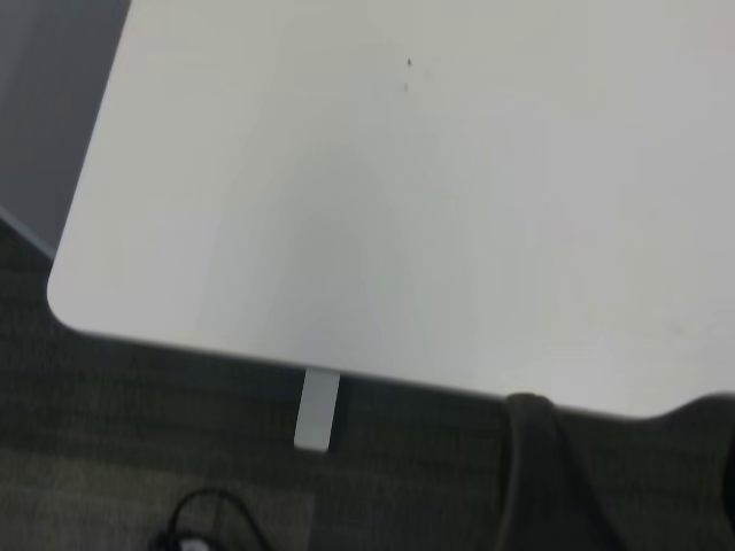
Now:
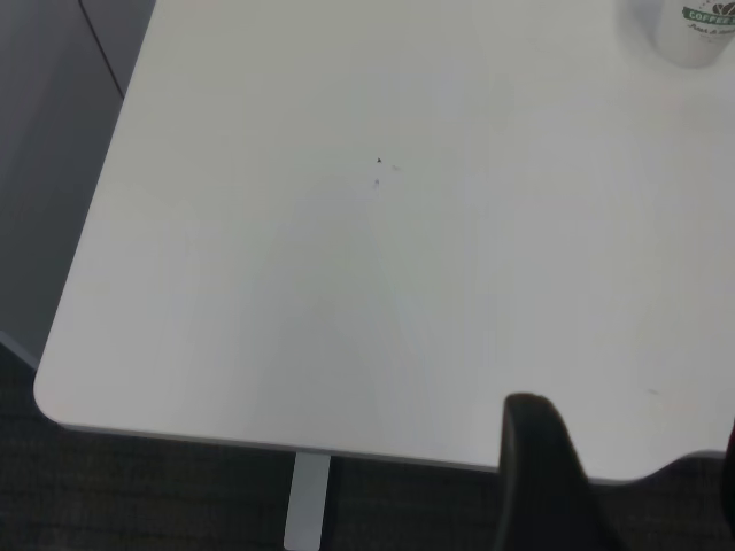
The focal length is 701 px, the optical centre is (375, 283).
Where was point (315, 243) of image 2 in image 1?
[336, 156]
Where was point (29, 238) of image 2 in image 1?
[44, 128]
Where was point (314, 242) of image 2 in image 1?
[335, 155]
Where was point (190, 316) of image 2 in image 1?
[204, 226]
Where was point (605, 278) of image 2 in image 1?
[640, 208]
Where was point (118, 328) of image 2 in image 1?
[132, 235]
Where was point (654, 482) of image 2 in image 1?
hidden
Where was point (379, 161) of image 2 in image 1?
[409, 63]
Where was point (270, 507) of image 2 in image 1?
[282, 407]
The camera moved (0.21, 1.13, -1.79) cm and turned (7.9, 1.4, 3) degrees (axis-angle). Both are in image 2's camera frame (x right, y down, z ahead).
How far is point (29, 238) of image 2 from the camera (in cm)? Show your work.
Same point in image 1: (44, 128)
Lens distortion: small
Without the rotation = (44, 128) rotated by (-7.9, -1.4, -3) degrees = (24, 243)
Shift in x = 24 - 29 = -5 px, too small to triangulate
Depth by eye ≈ 100.8 cm
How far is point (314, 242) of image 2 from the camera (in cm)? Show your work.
Same point in image 1: (335, 155)
Lens distortion: small
Without the rotation = (335, 155) rotated by (-7.9, -1.4, -3) degrees = (314, 256)
Shift in y = 256 - 242 = 14 px
Pixels from centre = 256 - 283 = -27 px
Depth = (focal length · move down - pixels from centre · move ahead) / shift = (701 · 1.13 - (-27) · (-1.79)) / 14 = (792.13 - 48.33) / 14 = 743.8 / 14 = 53.1 cm
